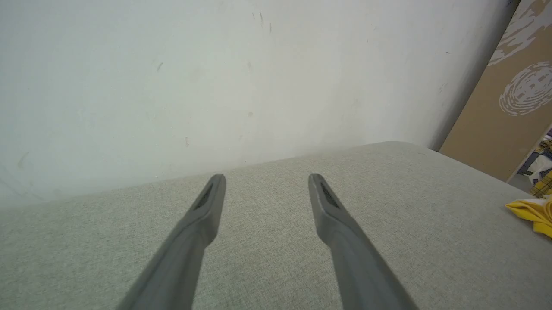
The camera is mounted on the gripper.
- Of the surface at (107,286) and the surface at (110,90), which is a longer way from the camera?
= surface at (110,90)
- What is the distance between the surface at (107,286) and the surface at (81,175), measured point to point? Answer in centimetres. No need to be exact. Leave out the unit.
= 28
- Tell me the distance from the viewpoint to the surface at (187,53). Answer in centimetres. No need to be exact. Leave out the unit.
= 33
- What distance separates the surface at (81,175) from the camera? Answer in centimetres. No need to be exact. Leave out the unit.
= 34
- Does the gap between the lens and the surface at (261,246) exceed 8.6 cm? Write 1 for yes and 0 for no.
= 1
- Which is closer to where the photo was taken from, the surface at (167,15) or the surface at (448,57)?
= surface at (167,15)
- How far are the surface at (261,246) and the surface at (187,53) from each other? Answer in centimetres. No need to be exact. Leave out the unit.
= 31
